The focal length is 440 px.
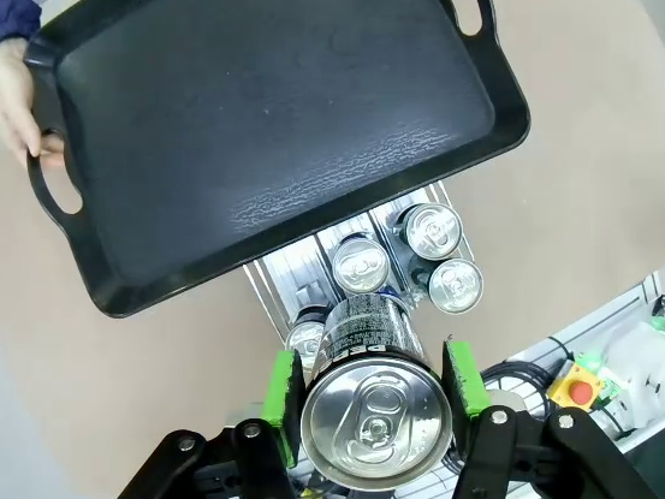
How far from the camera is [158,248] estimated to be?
35.1cm

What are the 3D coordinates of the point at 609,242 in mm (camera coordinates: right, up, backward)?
(380, 10, -517)

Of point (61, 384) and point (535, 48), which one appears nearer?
point (535, 48)

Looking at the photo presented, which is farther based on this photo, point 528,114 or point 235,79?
point 235,79

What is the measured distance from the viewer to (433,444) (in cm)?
12.5

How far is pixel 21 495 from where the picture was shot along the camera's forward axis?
102.6 cm

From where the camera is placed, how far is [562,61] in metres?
0.503

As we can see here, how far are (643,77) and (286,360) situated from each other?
2.192ft

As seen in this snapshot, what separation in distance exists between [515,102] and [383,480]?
29.7 centimetres

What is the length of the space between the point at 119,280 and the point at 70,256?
0.858 ft

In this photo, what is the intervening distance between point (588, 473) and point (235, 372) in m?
0.514

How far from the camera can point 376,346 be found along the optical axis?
0.441ft

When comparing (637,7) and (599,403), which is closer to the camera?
(637,7)

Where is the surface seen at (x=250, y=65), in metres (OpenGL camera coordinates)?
(-0.067, 0.150, -0.330)

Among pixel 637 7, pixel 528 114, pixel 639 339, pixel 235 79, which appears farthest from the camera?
pixel 639 339

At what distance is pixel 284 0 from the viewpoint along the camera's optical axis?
0.322 metres

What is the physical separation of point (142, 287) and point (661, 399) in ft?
2.308

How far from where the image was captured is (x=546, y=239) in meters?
0.520

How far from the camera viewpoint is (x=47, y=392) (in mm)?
560

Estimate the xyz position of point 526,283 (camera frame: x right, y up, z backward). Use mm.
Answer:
(250, -43, -525)

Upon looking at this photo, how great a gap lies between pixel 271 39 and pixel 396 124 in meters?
0.125

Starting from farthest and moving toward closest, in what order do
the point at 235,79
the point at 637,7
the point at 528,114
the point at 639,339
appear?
the point at 639,339
the point at 637,7
the point at 235,79
the point at 528,114

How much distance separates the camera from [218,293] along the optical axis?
536 mm
